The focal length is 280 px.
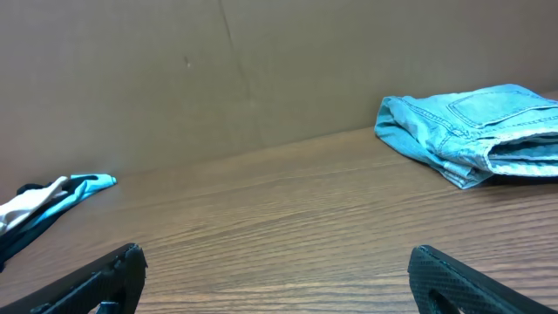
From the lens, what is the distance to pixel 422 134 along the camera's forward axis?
0.456 metres

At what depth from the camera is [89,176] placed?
28.14 inches

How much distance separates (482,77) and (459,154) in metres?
0.302

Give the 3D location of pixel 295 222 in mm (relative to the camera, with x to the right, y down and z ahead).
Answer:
(26, 94, 397)

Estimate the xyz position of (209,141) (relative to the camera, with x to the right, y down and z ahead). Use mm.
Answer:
(-156, -33, 662)

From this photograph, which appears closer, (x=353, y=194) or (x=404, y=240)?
(x=404, y=240)

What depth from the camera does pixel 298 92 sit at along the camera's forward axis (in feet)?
1.938

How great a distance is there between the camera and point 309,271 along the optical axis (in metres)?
0.317

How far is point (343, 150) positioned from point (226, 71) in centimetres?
28.5

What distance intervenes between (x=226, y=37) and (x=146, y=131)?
0.962ft

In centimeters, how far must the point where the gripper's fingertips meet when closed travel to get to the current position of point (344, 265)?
24.6

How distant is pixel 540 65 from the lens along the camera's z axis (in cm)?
54.3

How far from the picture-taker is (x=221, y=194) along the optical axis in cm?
52.2

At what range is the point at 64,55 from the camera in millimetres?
578

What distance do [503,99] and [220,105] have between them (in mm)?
521

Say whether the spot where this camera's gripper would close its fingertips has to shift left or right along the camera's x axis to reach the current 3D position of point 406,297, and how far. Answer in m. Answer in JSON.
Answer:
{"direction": "right", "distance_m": 0.122}

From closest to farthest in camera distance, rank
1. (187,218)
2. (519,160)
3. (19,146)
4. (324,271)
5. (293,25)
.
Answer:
(324,271) < (519,160) < (187,218) < (293,25) < (19,146)

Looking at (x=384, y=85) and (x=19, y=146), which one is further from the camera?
(x=19, y=146)

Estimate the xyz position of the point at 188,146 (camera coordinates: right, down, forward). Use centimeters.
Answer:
(-20.8, -2.3, 67.1)

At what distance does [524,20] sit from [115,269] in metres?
0.710

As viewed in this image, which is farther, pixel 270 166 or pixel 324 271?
pixel 270 166

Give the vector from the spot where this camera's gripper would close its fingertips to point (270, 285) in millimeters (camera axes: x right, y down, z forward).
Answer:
(-6, 110, 219)

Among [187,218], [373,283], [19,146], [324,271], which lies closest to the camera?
[373,283]

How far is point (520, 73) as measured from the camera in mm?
552

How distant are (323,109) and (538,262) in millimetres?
423

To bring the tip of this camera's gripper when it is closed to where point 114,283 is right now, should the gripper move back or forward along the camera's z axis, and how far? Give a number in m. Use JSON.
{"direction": "back", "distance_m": 0.017}

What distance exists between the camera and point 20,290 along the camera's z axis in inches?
16.57
